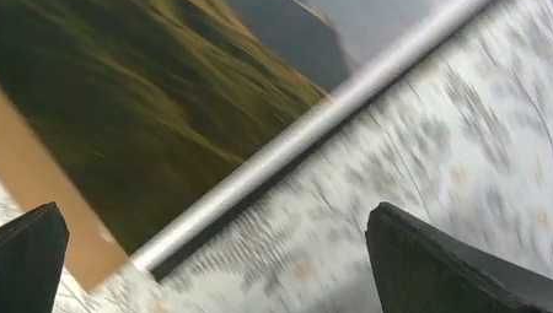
How far is the spot at pixel <387, 152> from me, looking through this camera in cm?
Answer: ~46.5 centimeters
Compared with the spot at pixel <494, 231>, is the spot at pixel <227, 106> farther from the camera? Return a boolean.
Answer: false
Tell me the distance between the spot at pixel <252, 246> and the spot at pixel <494, 231>. (Unit: cm)
Answer: ~21.9 centimeters
Find the depth of the spot at pixel <455, 221>. (Unit: cm)
Answer: ~48.0 centimeters
the camera and the spot at pixel <306, 247> more than 30 centimeters apart? Return a boolean.
Answer: true
